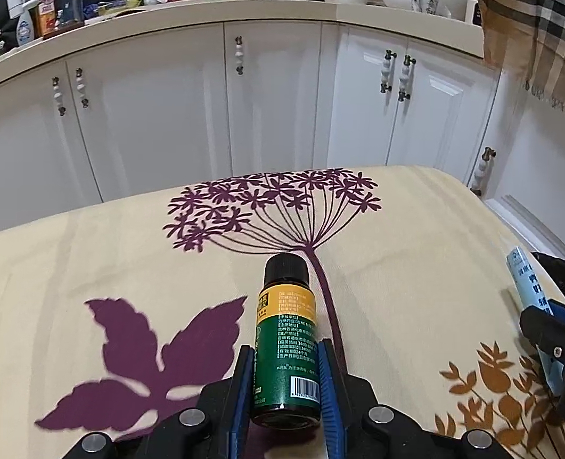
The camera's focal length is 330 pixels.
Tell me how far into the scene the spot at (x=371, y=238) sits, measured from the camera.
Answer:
21.6 cm
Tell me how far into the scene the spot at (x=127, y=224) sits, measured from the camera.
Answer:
22.8 cm
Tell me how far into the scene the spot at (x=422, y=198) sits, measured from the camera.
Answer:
25.8 cm
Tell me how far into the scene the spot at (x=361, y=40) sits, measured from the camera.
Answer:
79.8 cm
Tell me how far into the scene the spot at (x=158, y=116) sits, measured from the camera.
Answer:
86.1 cm
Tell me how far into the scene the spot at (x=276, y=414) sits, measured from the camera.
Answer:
8.7 cm
